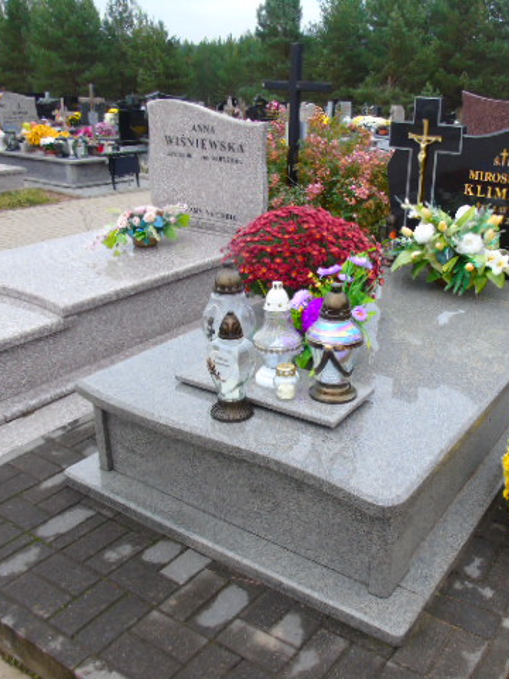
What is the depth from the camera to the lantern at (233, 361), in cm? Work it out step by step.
Edge pixels: (231, 311), (229, 423)
Actual size across the line of sight ≈ 36.1 cm
Apparent size = √((231 - 229)² + (423 - 311)²) = 112 px
Focal length ≈ 650 px
Distance = focal length × actual size / apparent size = 650 × 36.1 / 112 = 209.5 cm
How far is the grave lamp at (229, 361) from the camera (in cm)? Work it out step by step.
Edge pixels: (230, 311), (229, 423)
Actual size across the line of sight ≈ 36.1 cm
Apparent size = √((230 - 229)² + (423 - 311)²) = 112 px
Distance = focal length × actual size / apparent size = 650 × 36.1 / 112 = 209.5 cm
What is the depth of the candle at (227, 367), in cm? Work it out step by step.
Edge pixels: (230, 311), (230, 423)
Actual size across the line of sight ≈ 36.1 cm
Apparent size = 423 - 311 = 112 px
Distance = focal length × actual size / apparent size = 650 × 36.1 / 112 = 209.5 cm
